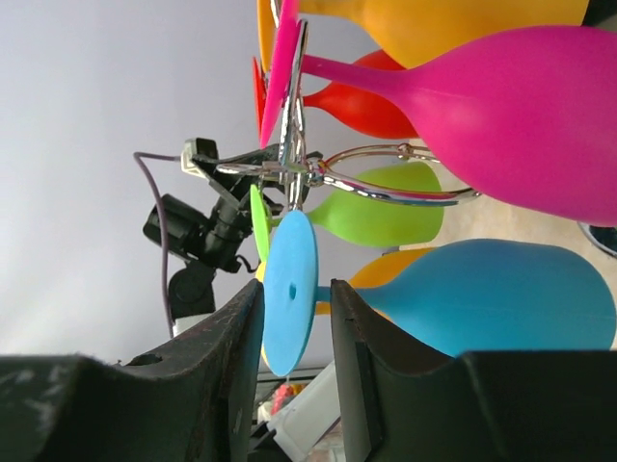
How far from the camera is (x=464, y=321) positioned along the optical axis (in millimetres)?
177

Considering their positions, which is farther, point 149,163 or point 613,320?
point 149,163

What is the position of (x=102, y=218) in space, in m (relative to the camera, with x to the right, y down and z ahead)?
(-0.402, -0.030, 0.732)

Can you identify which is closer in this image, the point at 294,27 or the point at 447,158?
the point at 294,27

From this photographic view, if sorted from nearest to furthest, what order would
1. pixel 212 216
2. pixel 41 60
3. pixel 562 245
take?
1. pixel 562 245
2. pixel 212 216
3. pixel 41 60

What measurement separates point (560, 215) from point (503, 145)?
5.1cm

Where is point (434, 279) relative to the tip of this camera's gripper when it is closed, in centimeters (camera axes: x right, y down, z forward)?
(6.7, 0.3, 4.0)

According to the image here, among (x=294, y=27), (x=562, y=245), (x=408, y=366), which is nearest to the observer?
(x=408, y=366)

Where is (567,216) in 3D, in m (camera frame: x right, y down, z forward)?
(0.116, -0.008, 0.168)

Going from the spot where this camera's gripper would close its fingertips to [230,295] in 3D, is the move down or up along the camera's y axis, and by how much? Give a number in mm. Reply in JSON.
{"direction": "down", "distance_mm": 112}

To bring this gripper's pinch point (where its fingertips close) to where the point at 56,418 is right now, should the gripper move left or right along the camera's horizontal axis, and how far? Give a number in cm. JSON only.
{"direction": "left", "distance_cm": 1.7}

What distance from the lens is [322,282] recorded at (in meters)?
0.872

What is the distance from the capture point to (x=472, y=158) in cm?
15.5

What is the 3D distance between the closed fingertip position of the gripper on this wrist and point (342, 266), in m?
0.729

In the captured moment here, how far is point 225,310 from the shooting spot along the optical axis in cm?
10.7

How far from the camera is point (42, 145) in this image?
68.1cm

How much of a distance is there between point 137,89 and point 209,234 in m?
0.364

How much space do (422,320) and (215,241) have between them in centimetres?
38.1

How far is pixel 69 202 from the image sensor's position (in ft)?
2.340

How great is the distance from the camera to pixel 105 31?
2.147 feet

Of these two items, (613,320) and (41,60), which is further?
(41,60)

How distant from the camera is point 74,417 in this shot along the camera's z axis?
30 mm

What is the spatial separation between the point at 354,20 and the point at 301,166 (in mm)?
92

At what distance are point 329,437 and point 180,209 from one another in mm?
629

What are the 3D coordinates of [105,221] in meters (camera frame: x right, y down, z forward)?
(-0.397, -0.024, 0.734)

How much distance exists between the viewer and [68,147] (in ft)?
2.262

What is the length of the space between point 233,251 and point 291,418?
0.772ft
